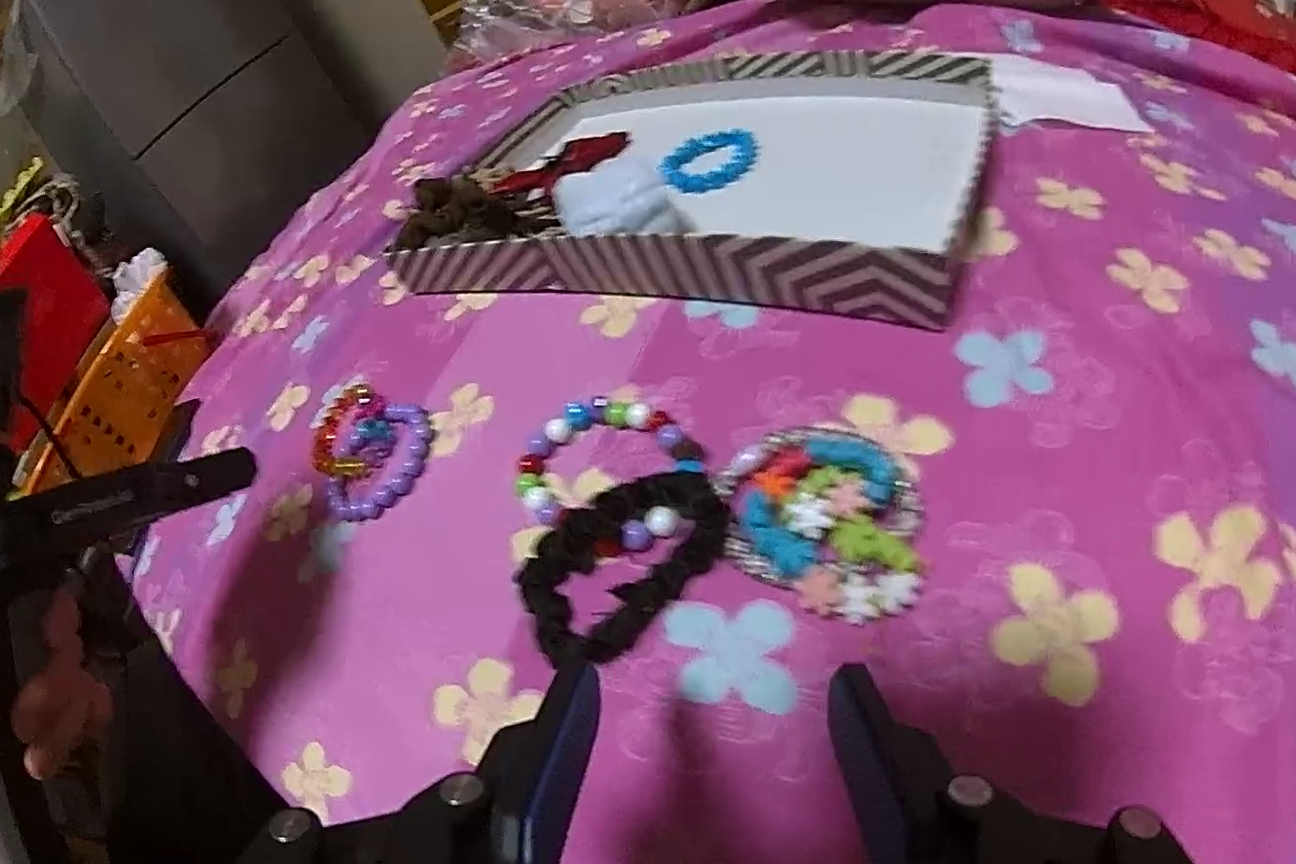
<question>I'd like the real length of the black scrunchie at (568, 552), please.</question>
<answer>~7.3 cm</answer>
<question>Am I right that the black scrunchie at (568, 552) is wider than 2 cm?</question>
<answer>yes</answer>
